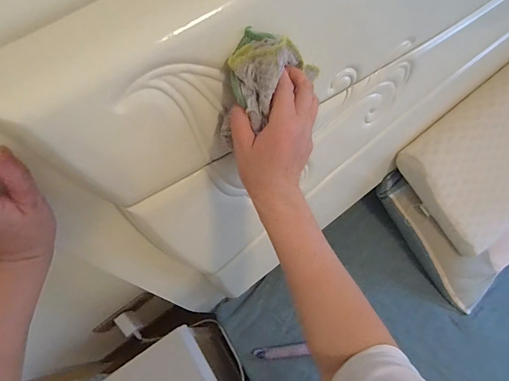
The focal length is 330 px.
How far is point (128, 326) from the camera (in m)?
0.85
